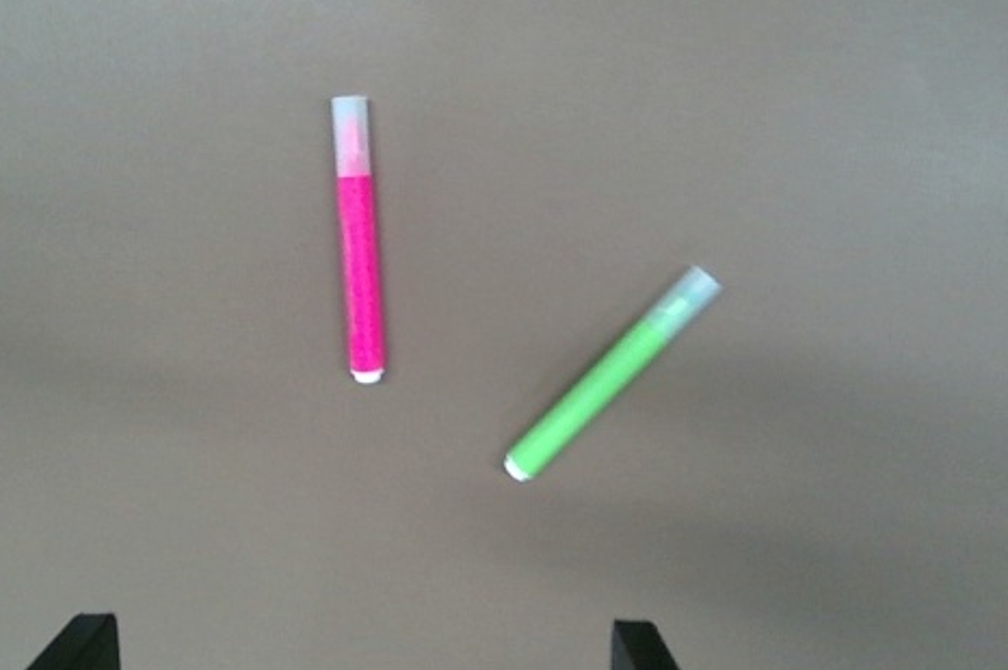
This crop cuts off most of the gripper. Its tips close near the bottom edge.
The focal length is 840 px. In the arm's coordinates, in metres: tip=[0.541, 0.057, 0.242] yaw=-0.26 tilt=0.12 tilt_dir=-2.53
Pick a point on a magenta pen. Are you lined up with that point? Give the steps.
Magenta pen: at (360, 256)
Going straight down, the gripper lands at: (442, 353)
Offset right in the picture ≈ -0.037 m
Offset up in the picture ≈ 0.048 m
Picture right, in the arm's axes = (cos(yaw), sin(yaw)) = (cos(-0.26), sin(-0.26)) = (0.966, -0.257)
Picture up, in the arm's axes = (-sin(yaw), cos(yaw)) = (0.257, 0.966)
Move = offset right × picture right + offset up × picture up = -0.037 × (0.966, -0.257) + 0.048 × (0.257, 0.966) = (-0.023, 0.056) m
New position = tip + move = (0.541, 0.057) + (-0.023, 0.056) = (0.518, 0.113) m
Length of the move = √((-0.023)² + 0.056²) = 0.061 m
Lined up (within 0.02 m)? 0.061 ≥ 0.02, so no
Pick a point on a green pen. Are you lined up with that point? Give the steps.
Green pen: at (608, 372)
Going straight down, the gripper lands at: (442, 353)
Offset right in the picture ≈ 0.078 m
Offset up in the picture ≈ -0.007 m
Picture right, in the arm's axes = (cos(yaw), sin(yaw)) = (cos(-0.26), sin(-0.26)) = (0.966, -0.257)
Picture up, in the arm's axes = (-sin(yaw), cos(yaw)) = (0.257, 0.966)
Move = offset right × picture right + offset up × picture up = 0.078 × (0.966, -0.257) + (-0.007) × (0.257, 0.966) = (0.074, -0.027) m
New position = tip + move = (0.541, 0.057) + (0.074, -0.027) = (0.615, 0.030) m
Length of the move = √(0.074² + (-0.027)²) = 0.079 m
Lined up (within 0.02 m)? 0.079 ≥ 0.02, so no
